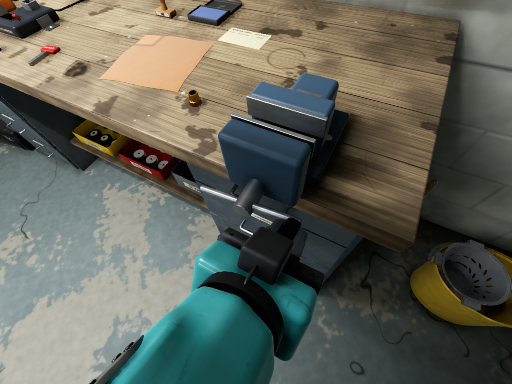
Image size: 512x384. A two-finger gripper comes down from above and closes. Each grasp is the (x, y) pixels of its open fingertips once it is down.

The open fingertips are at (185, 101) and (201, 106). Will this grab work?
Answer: Yes

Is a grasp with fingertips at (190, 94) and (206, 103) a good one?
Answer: Yes

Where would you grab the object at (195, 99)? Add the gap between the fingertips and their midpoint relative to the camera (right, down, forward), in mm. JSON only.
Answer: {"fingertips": [[184, 104], [206, 98]], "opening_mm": 46, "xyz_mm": [-129, -192, 510]}

